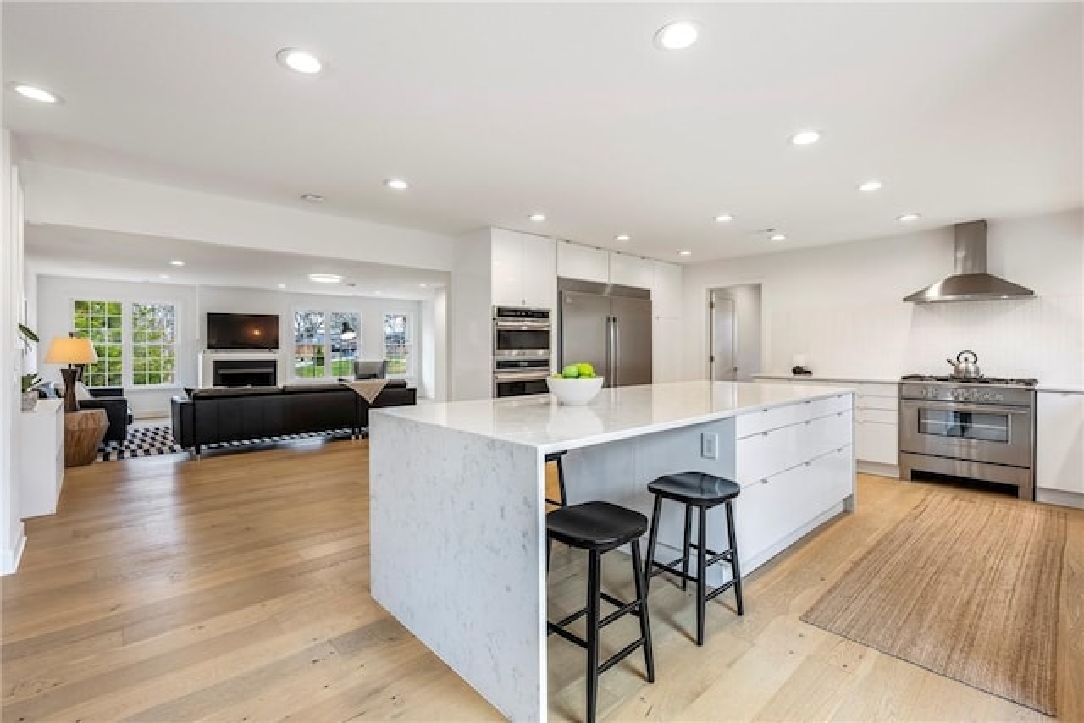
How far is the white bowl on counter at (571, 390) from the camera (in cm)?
261.1
